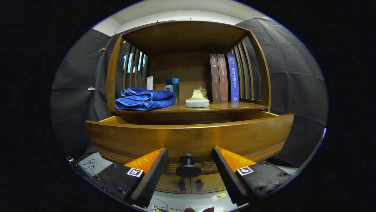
> Is it pixel (218, 45) or pixel (264, 75) that's farther from the camera?
Pixel (218, 45).
> Is it pixel (154, 46) or pixel (219, 159) that's farther from the camera?
Pixel (154, 46).
> Is it pixel (222, 59) or pixel (213, 51) that's farther from the camera?
Pixel (213, 51).
> Pixel (225, 46) is how far from the camera? Measure in mm.
432 millimetres.
> Not the pixel distance, the real one: how far is pixel (213, 51) from pixel (225, 46)? Measure in mm.
101 millimetres.
